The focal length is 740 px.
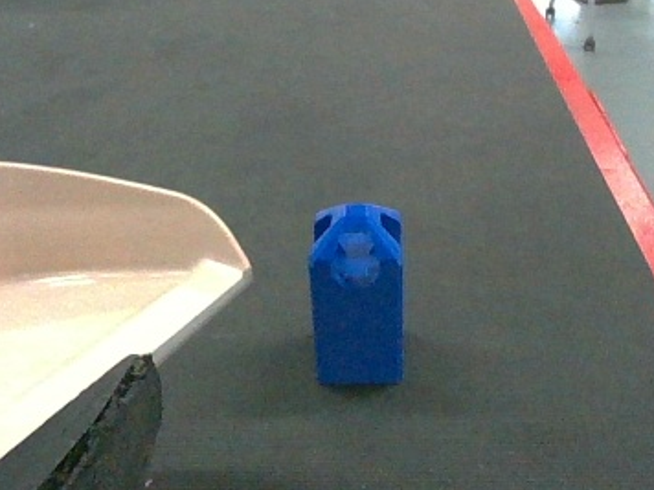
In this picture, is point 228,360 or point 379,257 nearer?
point 379,257

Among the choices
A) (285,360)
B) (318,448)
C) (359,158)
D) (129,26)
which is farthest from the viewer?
(129,26)

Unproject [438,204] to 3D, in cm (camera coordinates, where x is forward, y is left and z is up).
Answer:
(57.0, -8.8, 3.2)

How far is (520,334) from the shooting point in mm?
428

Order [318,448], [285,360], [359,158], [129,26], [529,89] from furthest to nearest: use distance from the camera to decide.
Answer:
[129,26] → [529,89] → [359,158] → [285,360] → [318,448]

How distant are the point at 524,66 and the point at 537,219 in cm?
34.5

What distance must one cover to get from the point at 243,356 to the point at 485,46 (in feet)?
2.000

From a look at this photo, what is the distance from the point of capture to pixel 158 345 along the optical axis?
0.945ft

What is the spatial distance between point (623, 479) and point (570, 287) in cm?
15.4

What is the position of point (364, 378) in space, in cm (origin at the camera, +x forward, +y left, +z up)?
(39.6, -2.1, -7.2)

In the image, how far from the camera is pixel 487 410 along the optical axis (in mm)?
379

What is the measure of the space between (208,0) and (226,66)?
0.918 ft

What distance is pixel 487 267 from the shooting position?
492 millimetres

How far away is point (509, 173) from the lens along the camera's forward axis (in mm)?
610

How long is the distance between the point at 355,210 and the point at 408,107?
0.399 metres

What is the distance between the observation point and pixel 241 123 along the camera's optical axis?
2.363ft

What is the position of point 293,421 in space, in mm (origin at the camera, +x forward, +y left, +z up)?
(381, 17, -90)

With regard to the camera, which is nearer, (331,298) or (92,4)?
(331,298)

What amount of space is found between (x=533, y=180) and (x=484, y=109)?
15.6 cm

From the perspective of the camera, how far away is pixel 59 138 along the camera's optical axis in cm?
70.4

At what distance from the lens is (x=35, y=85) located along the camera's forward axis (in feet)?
2.695

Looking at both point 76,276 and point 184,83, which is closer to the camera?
point 76,276

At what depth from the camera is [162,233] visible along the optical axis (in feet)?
1.030
